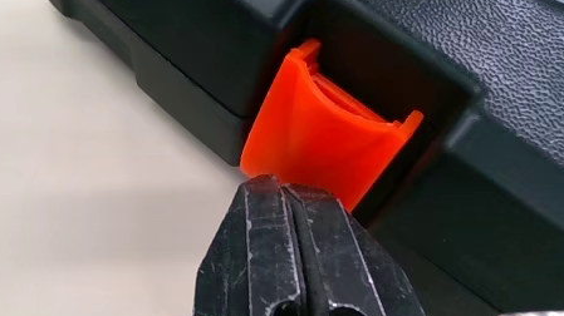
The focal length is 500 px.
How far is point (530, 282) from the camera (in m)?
0.086
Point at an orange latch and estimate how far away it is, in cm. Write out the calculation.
Position in the image: (320, 141)
Endpoints: (265, 96), (379, 174)
Apparent size = √((379 - 265)² + (174 - 96)²) = 138 px
Physical size ≈ 2.7 cm
Depth = focal length × physical size / apparent size = 500 × 2.7 / 138 = 9.8 cm
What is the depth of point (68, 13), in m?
0.149
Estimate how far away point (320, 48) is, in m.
0.096
